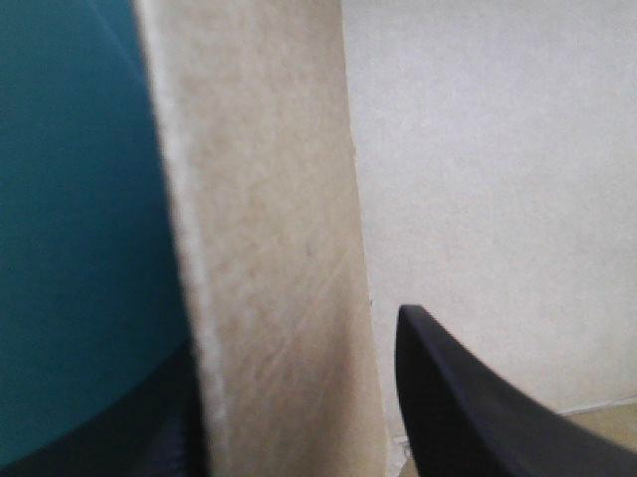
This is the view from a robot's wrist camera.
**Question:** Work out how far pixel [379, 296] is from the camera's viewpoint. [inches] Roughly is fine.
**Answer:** 7 in.

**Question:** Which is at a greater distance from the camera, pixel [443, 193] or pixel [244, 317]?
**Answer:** Pixel [443, 193].

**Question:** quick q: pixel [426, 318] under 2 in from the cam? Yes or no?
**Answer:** No.

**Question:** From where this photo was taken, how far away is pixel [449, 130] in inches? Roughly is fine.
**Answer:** 7 in.

